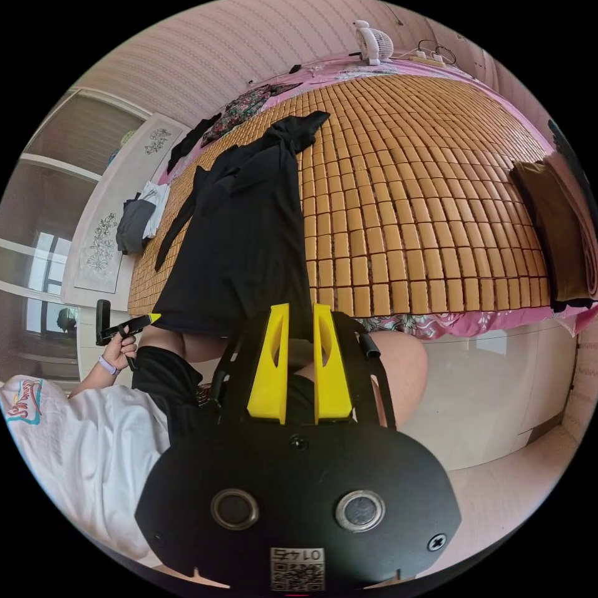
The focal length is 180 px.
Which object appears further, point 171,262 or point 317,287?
point 171,262

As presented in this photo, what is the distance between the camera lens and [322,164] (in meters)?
0.272

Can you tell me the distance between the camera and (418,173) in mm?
194

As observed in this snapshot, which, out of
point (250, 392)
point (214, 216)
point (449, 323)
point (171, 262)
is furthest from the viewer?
point (171, 262)

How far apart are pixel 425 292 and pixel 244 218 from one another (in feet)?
1.131

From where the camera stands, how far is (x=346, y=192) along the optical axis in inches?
9.61

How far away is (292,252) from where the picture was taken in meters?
0.272

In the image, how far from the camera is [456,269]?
0.161 metres

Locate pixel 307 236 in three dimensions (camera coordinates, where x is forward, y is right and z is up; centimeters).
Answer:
(26.3, 1.4, 9.7)

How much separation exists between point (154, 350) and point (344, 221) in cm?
58.3

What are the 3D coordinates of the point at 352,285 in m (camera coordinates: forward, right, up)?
(0.223, 0.070, 0.018)

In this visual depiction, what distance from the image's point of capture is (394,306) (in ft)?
0.638

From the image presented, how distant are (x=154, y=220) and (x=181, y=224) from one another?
0.442 meters

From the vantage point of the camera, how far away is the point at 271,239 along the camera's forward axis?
0.973ft

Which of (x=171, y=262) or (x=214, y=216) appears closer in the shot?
(x=214, y=216)

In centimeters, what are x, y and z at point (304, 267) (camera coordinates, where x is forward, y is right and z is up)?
(25.5, 0.7, 4.6)

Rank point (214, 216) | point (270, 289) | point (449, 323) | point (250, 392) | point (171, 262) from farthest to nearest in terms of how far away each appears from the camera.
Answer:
point (171, 262) → point (214, 216) → point (270, 289) → point (449, 323) → point (250, 392)

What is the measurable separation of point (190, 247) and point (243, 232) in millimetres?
197

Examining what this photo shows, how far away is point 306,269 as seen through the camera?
254mm

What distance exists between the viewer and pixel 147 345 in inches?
16.09

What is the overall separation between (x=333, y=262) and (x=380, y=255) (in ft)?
0.211

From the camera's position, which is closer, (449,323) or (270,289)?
(449,323)

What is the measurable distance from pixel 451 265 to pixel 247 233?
0.337 meters
